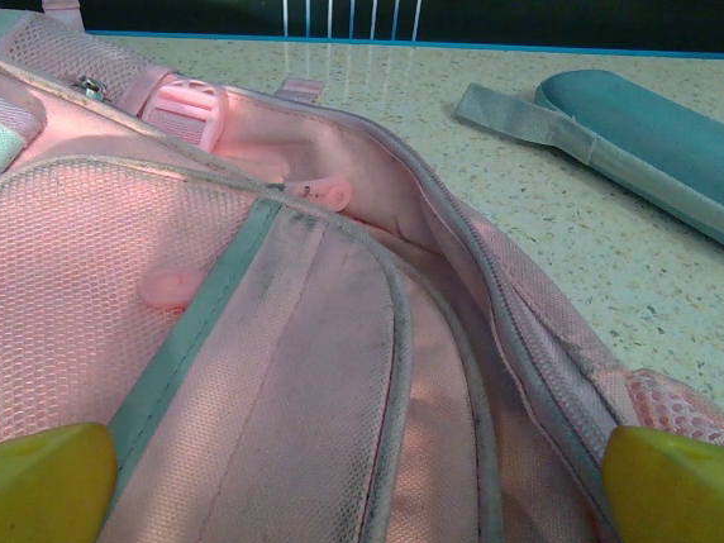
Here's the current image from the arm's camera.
excess range of pixel (363,4) relative to pixel (186,219) (inches) ... 10.4
camera-to-pixel (494,60) distance (inches) ... 15.4
pixel (234,186) depth estimate (inches) ... 6.1
depth of pixel (358,320) (inches) ... 4.9
real distance pixel (186,219) to pixel (494,60) (inches) ... 13.0
pixel (592,155) distance to camera (inches) ... 10.9
pixel (556,87) distance from viewpoint (inches) ... 11.7
